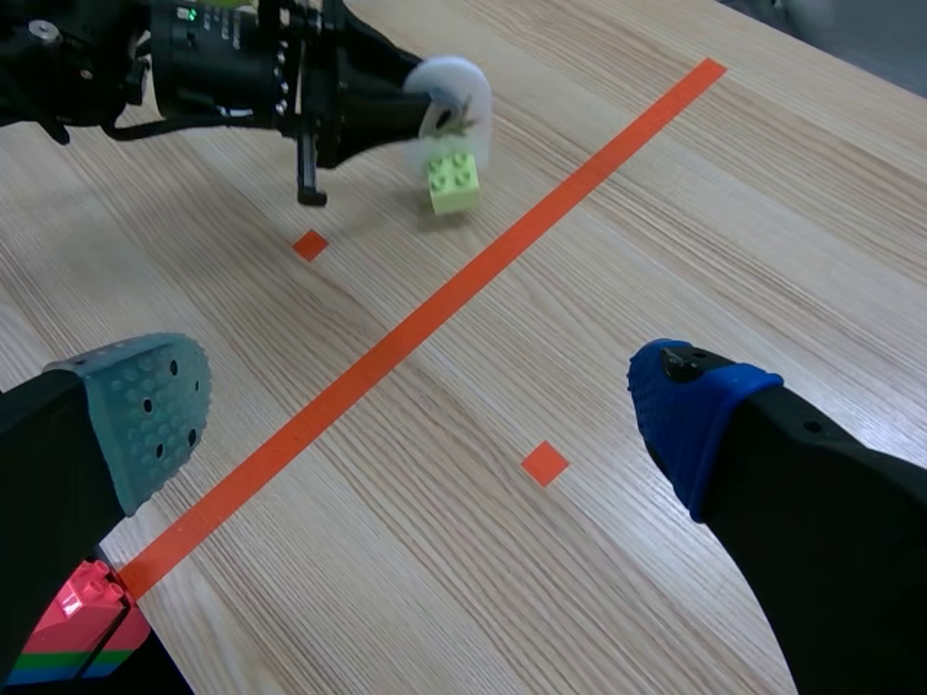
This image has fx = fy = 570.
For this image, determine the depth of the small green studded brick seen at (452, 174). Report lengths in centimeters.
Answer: approximately 36.2 cm
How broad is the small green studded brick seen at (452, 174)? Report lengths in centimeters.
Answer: approximately 3.1 cm
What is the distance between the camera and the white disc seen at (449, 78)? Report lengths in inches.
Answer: approximately 12.5 in
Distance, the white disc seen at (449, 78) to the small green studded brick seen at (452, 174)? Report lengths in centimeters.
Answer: approximately 6.1 cm
